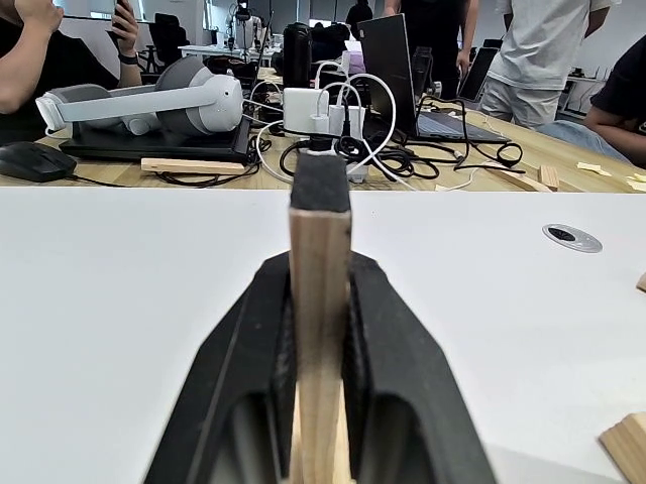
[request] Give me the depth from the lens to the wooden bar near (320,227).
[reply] The camera is 6.0 cm from the wooden bar near (320,227).
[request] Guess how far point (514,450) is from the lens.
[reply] It's 14.9 cm away.
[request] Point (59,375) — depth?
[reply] Looks like 16.2 cm.
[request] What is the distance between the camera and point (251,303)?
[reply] 6.8 cm.
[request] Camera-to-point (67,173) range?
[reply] It's 37.7 cm away.
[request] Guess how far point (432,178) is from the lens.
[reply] Depth: 46.6 cm.
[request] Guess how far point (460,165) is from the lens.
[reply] Roughly 52.5 cm.
